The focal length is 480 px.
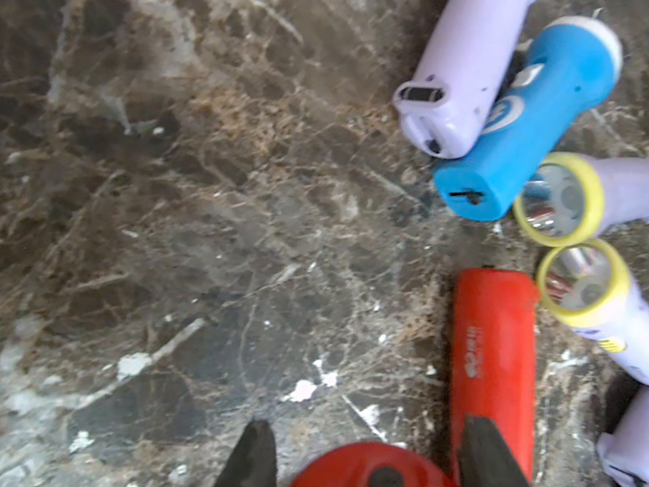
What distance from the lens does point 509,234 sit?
25.6cm

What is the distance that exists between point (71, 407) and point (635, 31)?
401 mm

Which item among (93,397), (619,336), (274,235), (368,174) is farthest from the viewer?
(619,336)

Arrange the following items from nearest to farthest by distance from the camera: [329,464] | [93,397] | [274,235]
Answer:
[329,464], [93,397], [274,235]

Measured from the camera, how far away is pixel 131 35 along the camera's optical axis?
0.154 m

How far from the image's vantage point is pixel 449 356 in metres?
0.235

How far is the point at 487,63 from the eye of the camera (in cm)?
19.2

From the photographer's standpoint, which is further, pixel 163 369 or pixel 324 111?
pixel 324 111

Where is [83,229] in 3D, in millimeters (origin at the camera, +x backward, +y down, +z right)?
(-152, -5, -72)

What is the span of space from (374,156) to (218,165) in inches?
2.73

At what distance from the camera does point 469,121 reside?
0.619 feet

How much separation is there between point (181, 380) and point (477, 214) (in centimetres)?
13.6

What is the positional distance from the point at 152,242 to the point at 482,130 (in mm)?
146

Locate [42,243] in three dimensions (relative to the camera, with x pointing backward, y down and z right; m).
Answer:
(-0.147, -0.001, -0.081)

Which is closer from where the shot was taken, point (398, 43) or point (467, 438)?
point (467, 438)

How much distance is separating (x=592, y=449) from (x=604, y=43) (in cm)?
22.8

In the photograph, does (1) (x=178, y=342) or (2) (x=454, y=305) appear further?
(2) (x=454, y=305)

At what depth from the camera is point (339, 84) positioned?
196mm

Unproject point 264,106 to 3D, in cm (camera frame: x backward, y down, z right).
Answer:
(-17.9, -4.9, -2.2)

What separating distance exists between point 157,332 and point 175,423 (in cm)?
2.9

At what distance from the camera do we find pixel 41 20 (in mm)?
142

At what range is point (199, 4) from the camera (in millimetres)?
164

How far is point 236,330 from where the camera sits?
180 millimetres
